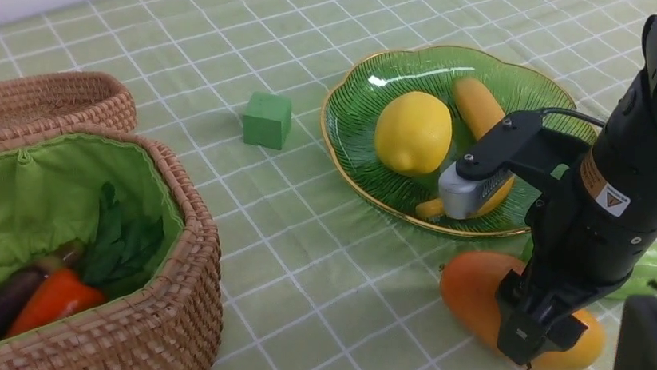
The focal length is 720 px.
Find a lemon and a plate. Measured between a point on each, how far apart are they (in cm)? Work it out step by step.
Lemon: pixel (414, 121), depth ≈ 59.3 cm
Plate: pixel (393, 73), depth ≈ 71.1 cm
Difference across the image ≈ 5.7 cm
Depth difference = 71.1 - 59.3 = 11.8 cm
Straight-line distance = √(difference across the image² + depth difference²) = √(5.7² + 11.8²) = 13.1 cm
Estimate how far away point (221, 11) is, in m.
0.816
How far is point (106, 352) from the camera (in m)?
0.364
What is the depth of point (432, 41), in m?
0.819
